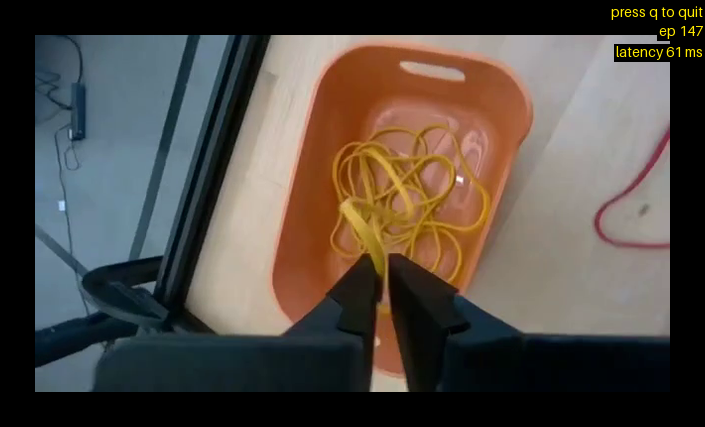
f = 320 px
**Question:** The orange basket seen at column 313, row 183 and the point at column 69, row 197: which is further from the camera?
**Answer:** point at column 69, row 197

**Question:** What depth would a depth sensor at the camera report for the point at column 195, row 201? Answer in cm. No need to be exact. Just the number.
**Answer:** 26

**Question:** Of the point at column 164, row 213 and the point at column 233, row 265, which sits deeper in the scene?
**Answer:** point at column 164, row 213

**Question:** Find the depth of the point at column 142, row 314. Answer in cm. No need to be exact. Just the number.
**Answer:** 26

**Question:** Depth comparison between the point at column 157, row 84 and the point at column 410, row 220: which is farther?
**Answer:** point at column 157, row 84

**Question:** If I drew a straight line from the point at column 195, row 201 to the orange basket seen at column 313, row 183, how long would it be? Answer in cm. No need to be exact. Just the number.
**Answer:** 13

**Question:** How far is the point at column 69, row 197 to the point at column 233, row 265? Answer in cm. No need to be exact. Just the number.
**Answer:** 218

